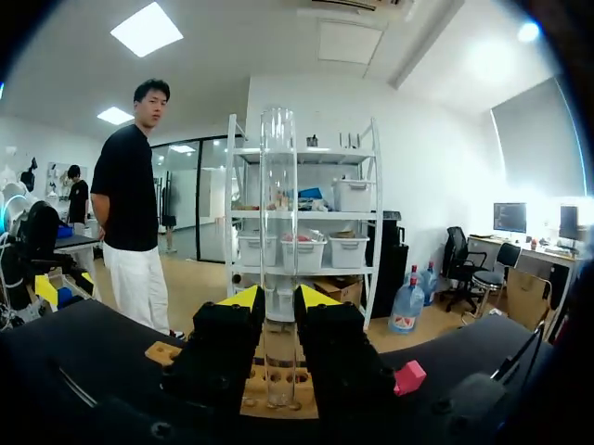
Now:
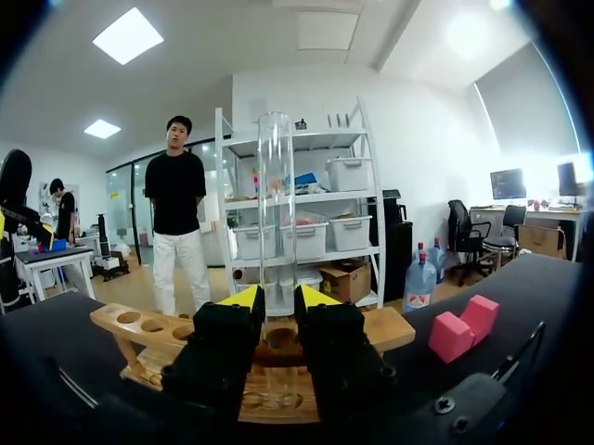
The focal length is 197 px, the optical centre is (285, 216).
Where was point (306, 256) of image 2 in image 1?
[303, 270]
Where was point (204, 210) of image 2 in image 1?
[210, 207]
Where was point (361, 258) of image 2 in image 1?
[355, 276]
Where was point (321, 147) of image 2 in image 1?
[330, 162]
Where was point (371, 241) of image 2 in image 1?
[366, 261]
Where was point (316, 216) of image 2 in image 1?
[316, 233]
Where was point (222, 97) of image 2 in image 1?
[237, 99]
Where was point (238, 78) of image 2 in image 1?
[256, 81]
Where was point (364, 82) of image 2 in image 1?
[380, 100]
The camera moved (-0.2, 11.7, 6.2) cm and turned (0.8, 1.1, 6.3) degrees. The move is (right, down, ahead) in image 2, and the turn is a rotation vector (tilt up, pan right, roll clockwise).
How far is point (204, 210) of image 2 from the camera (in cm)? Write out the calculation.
In image 1: (210, 207)
Lens distortion: small
Without the rotation = (210, 207) rotated by (-0.8, -1.1, -6.3) degrees = (205, 218)
Disparity in y = 218 - 210 = 8 px, too small to triangulate
Depth by eye: about 323.7 cm
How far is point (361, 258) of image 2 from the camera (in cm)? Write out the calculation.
In image 1: (355, 276)
Lens distortion: too large to triangulate
Depth by eye: about 152.8 cm
